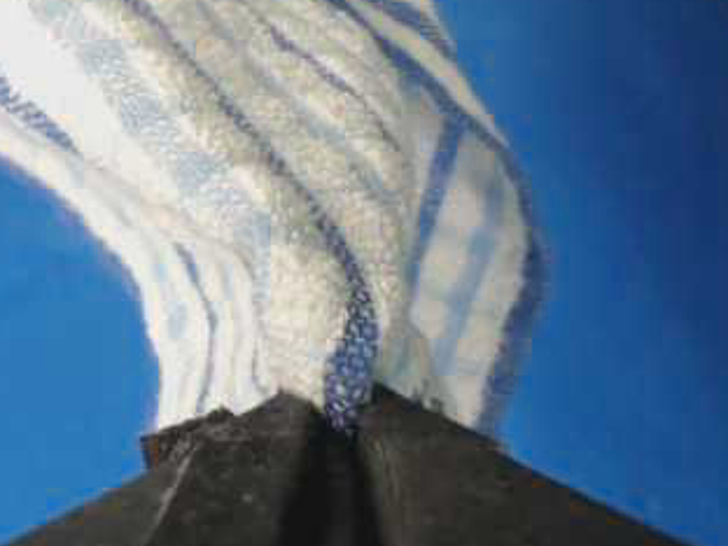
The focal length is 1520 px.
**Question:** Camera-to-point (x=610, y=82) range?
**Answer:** About 58.9 centimetres.

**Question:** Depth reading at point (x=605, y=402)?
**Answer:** That's 52.1 centimetres.

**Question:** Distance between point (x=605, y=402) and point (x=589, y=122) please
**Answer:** I'd say 11.8 centimetres.

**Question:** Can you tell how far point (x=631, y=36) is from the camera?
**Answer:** Close to 59.7 centimetres.

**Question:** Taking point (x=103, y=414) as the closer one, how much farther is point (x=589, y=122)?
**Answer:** Something like 8.1 centimetres.

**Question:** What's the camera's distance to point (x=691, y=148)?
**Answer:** Somewhere near 57.9 centimetres.

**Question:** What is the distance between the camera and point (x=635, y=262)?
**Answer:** I'd estimate 55.1 centimetres.

